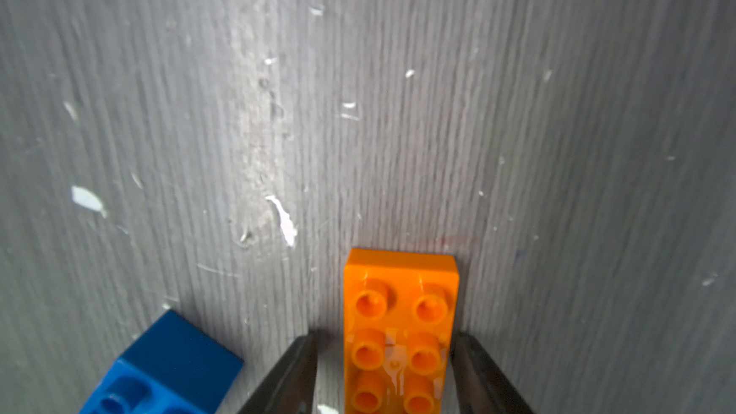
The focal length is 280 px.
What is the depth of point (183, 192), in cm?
8.2
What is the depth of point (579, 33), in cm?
6.6
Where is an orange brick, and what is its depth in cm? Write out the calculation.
Pixel: (402, 291)
Edge pixels: (344, 343), (450, 344)
Size in pixels = √((450 - 344)² + (344 - 343)²) = 106 px
Real size ≈ 3.0 cm
Depth = focal length · real size / size in pixels = 280 · 3.0 / 106 = 7.9 cm
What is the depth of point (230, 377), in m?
0.094
